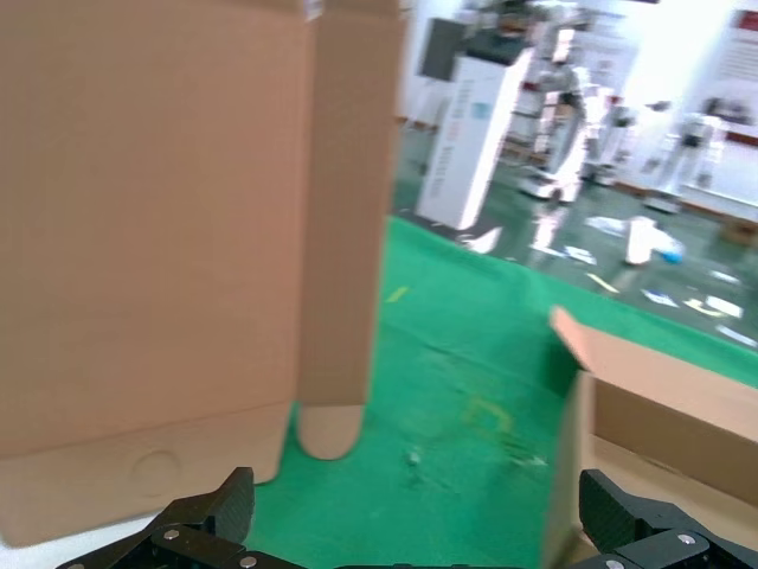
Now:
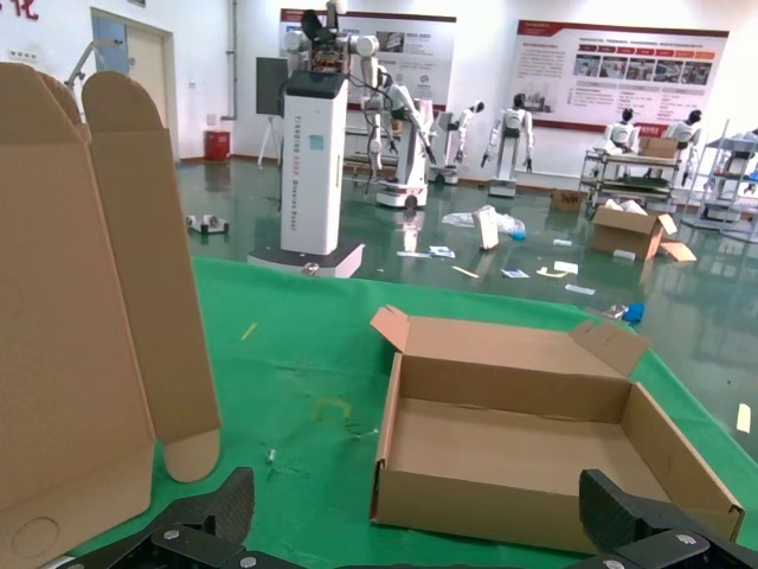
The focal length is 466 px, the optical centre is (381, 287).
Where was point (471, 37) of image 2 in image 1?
[674, 24]
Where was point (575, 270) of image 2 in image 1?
[734, 313]
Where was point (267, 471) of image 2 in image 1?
[408, 475]
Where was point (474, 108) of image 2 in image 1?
[652, 106]
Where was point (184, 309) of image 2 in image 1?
[364, 257]
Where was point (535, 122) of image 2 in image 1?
[729, 135]
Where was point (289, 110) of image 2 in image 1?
[458, 73]
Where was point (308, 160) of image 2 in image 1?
[466, 128]
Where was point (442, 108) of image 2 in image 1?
[614, 100]
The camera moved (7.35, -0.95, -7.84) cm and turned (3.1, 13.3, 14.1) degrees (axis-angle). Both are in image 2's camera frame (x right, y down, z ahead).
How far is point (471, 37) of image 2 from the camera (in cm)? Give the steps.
Same point in image 1: (674, 24)
Lens distortion: small
Corrected for the turn = (674, 24) rotated by (-3.1, -13.3, -14.1) degrees = (477, 35)
Disparity in x = 477 - 471 = 6 px, too small to triangulate
Depth ≈ 583.1 cm
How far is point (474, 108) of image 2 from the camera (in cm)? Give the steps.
Same point in image 1: (652, 106)
Lens distortion: small
Corrected for the turn = (652, 106) rotated by (-3.1, -13.3, -14.1) degrees = (477, 107)
Disparity in x = 477 - 474 = 3 px, too small to triangulate
Depth ≈ 603.1 cm
